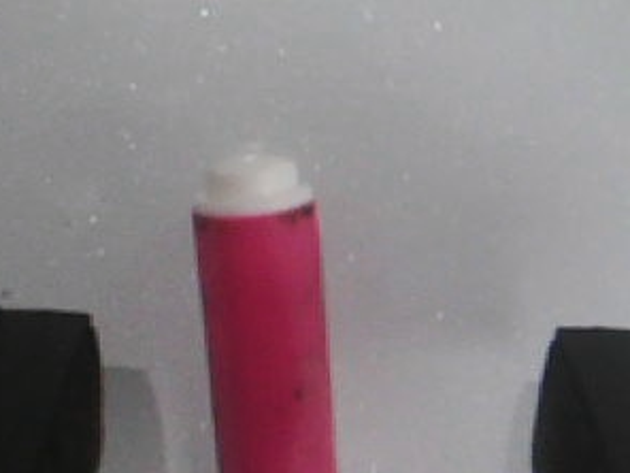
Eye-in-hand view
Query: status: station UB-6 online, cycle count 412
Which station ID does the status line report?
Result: The status line reports station UB-6.
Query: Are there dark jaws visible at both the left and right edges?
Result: Yes, both sides
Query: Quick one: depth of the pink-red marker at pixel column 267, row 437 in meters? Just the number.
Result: 0.14
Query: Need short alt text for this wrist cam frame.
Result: Capped cylinder between two gripper fingers
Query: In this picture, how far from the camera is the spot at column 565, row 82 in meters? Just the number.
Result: 0.14
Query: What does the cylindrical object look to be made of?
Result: It looks like plastic.
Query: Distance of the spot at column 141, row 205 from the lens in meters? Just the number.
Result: 0.14
